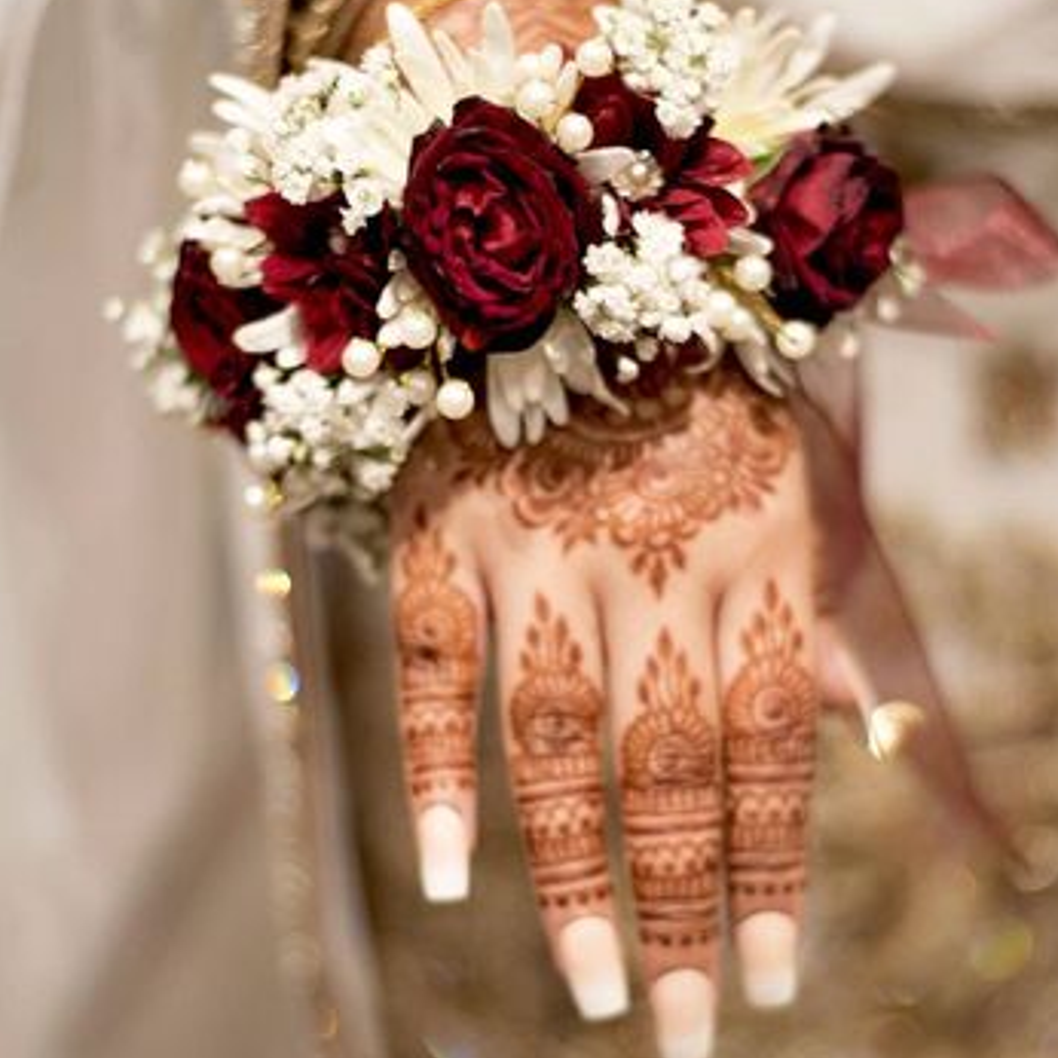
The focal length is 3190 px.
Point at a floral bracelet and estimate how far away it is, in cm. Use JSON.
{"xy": [512, 236], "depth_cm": 62.7}
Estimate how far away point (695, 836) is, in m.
0.666
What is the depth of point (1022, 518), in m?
0.896
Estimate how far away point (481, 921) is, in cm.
88.0
